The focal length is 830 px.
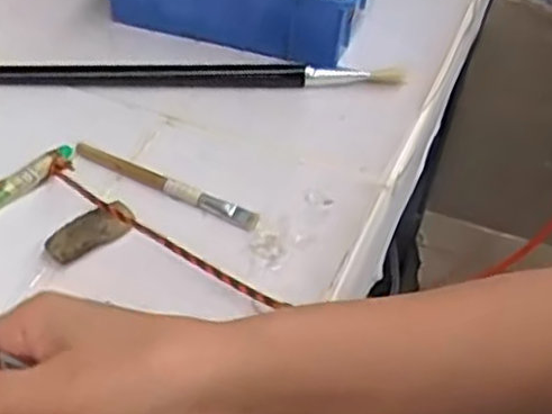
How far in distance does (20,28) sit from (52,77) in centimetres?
13.4

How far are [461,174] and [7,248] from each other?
660mm

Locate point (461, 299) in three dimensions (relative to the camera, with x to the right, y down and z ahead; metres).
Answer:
(0.084, 0.042, 0.369)

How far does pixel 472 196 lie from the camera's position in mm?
1043

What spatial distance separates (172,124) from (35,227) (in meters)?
0.13

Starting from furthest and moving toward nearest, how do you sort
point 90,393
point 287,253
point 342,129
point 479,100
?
1. point 479,100
2. point 342,129
3. point 287,253
4. point 90,393

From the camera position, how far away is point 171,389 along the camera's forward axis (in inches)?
12.45

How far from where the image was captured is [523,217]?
1064mm

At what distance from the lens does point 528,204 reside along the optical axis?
104.5 cm

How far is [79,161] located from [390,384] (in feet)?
0.86

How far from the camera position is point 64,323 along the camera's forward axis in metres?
0.33

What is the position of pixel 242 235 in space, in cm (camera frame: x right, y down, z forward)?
(-2.0, 1.7, 49.1)

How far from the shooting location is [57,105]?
1.890 feet

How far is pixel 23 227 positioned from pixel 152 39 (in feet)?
0.77

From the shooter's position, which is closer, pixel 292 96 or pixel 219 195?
pixel 219 195

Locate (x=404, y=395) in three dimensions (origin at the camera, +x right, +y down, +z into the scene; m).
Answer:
(0.056, 0.083, 0.361)

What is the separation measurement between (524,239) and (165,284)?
742 millimetres

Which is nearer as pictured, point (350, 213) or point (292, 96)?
point (350, 213)

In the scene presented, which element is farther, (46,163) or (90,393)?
(46,163)

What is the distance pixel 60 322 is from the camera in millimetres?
333

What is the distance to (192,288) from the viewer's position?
0.46 metres

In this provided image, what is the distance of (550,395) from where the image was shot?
374 millimetres

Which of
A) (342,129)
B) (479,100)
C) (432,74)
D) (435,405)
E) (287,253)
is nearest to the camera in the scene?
(435,405)
